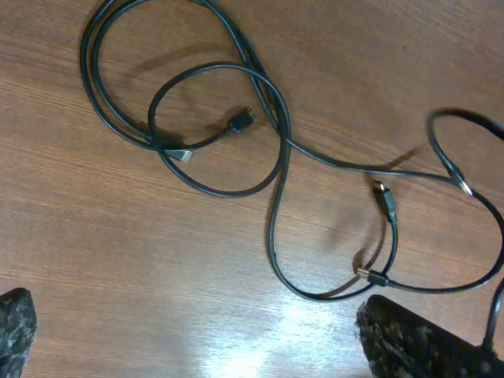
Side of the small plug at (240, 121) with respect to the end effector: left or right? Reply in plain English.
=> For the small plug at (240, 121), it's right.
How far does the hand have to reach forward to get level with the small plug at (240, 121)? Roughly is fine. Reply in plain English.
=> Close to 0.25 meters.
